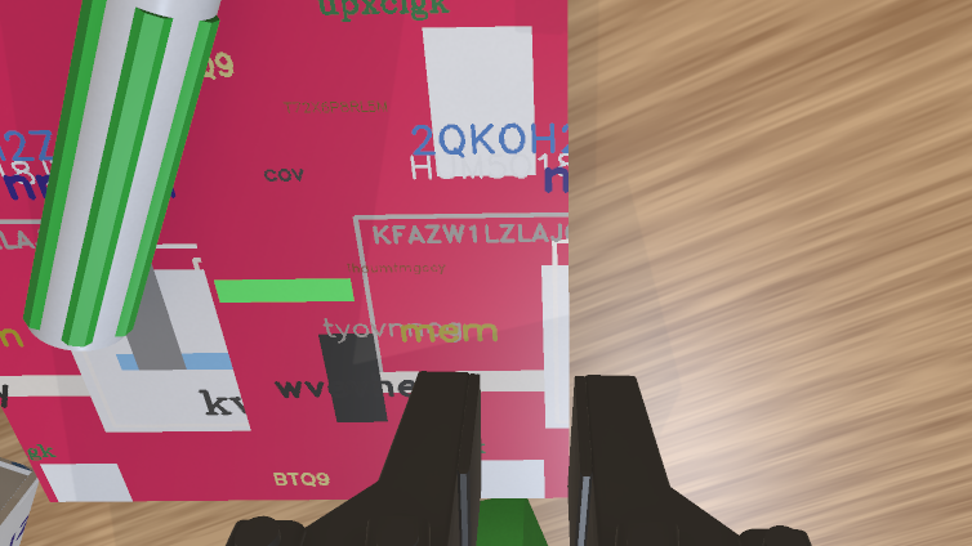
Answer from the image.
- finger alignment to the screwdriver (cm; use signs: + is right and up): [-5.9, 4.3]
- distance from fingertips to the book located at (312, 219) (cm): 5.7
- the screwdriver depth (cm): 11.0
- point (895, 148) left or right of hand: right
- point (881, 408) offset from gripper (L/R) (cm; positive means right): 8.3
